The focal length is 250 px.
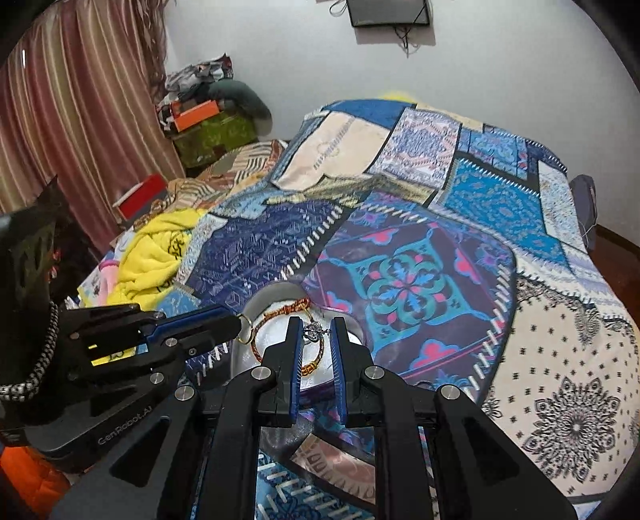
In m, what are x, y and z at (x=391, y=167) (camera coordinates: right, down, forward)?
(0.165, -0.204, 0.467)

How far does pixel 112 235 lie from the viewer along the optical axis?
4.116ft

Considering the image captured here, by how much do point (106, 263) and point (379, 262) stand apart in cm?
73.1

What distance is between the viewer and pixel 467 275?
190 mm

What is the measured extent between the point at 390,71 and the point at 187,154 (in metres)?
1.360

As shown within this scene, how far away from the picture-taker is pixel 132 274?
0.401 metres

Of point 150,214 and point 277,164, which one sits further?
point 150,214

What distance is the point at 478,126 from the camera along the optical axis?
47.7 centimetres

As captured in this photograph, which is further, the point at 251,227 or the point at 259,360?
the point at 251,227

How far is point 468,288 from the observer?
18.2cm

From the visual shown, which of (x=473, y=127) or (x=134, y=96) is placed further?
(x=134, y=96)

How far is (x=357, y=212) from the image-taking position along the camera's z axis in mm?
276

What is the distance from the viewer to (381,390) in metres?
0.067

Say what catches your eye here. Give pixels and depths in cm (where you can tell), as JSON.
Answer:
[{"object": "gold ring", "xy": [245, 334]}, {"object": "heart-shaped box", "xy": [260, 296], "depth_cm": 19.4}, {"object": "bracelet", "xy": [285, 310]}]

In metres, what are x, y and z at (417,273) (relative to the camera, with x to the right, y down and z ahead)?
(0.093, 0.007, 0.203)

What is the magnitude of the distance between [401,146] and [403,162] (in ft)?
0.236

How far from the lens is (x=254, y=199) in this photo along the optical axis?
0.397 m

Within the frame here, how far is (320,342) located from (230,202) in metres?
0.331
